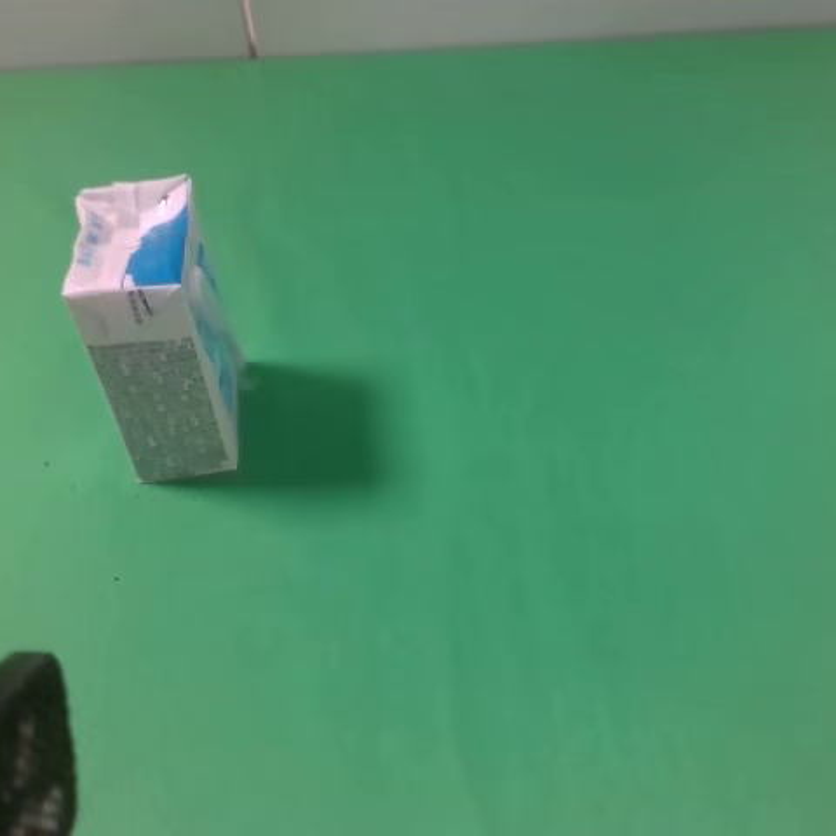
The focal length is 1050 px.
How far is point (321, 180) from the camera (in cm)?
57.5
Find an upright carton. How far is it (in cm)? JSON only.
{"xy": [157, 340], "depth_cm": 37.9}
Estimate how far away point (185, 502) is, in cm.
43.2
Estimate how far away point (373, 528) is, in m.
0.421
